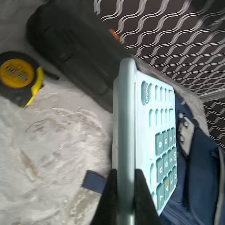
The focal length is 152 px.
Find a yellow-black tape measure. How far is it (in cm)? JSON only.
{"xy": [13, 77], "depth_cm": 22.9}
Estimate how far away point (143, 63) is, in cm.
55.5
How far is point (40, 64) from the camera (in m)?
0.284
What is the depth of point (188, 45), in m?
0.514
